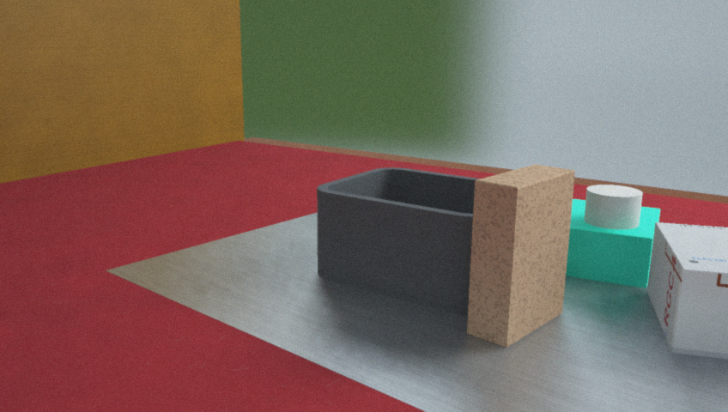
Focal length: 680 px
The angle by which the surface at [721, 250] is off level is 0°.
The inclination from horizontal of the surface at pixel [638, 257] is 90°.
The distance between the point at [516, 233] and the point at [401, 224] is 8.9 cm.
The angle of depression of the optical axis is 15°.
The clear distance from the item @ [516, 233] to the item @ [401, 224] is 0.9 cm.
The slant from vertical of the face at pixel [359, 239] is 0°.
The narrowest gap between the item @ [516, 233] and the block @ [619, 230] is 6.3 cm.
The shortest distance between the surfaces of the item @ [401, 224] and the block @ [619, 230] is 0.6 cm.
